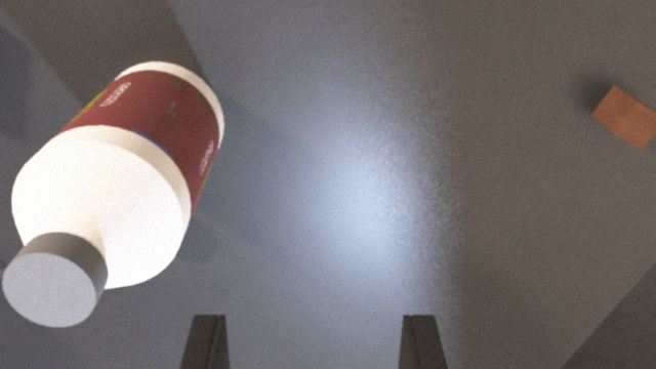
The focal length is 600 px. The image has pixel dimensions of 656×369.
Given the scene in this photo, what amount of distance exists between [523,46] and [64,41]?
24.2cm

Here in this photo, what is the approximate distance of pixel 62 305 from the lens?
0.199m

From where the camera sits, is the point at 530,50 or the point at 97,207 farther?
the point at 530,50

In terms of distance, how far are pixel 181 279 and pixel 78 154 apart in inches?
7.04

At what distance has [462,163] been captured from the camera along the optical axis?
34.8cm

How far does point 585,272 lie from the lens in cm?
38.3

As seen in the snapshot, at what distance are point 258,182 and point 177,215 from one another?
11.9 centimetres

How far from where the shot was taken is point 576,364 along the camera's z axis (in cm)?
134.8

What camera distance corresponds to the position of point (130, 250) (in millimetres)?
220

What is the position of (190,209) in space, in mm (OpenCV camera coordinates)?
(-58, 11, 254)

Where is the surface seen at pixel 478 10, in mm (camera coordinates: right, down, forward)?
(77, -89, 309)

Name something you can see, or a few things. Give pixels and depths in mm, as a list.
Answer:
- block (626, 117): 306 mm
- bottle (112, 193): 217 mm

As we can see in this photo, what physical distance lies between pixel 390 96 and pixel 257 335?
187mm

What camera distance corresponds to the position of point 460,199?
359mm

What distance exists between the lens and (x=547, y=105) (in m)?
0.332

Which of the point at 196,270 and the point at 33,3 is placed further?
the point at 196,270

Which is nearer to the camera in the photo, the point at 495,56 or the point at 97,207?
the point at 97,207

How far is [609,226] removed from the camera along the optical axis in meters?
0.367
